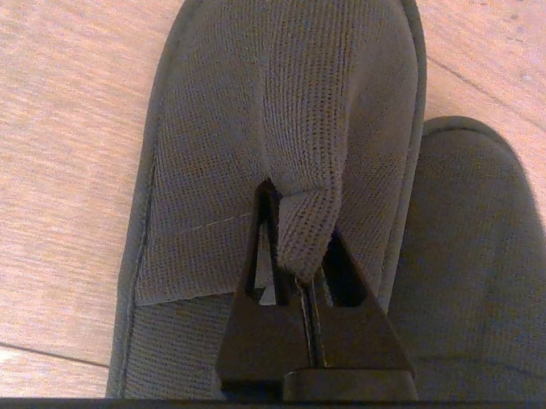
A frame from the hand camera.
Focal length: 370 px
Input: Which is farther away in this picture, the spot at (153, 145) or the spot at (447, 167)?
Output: The spot at (447, 167)
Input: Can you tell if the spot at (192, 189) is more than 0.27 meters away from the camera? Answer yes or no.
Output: No
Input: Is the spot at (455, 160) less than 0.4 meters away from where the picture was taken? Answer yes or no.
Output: Yes
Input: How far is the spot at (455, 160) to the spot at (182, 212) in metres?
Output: Approx. 0.135 meters
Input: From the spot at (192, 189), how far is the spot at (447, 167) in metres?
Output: Approx. 0.124 meters
